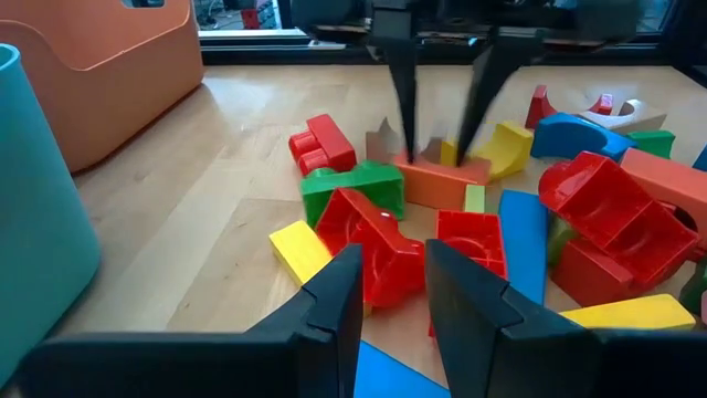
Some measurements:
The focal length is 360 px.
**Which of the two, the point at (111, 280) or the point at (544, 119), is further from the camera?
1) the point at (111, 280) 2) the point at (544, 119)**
2)

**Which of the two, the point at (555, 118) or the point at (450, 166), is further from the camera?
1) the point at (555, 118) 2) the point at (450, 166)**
1)

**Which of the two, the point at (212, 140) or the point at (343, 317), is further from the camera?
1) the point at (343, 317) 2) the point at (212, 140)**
2)

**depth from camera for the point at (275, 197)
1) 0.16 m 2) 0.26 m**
2)

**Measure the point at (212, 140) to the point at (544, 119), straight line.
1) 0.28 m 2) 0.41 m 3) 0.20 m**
1)

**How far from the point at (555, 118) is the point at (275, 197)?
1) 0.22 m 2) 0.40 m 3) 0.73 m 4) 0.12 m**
1)

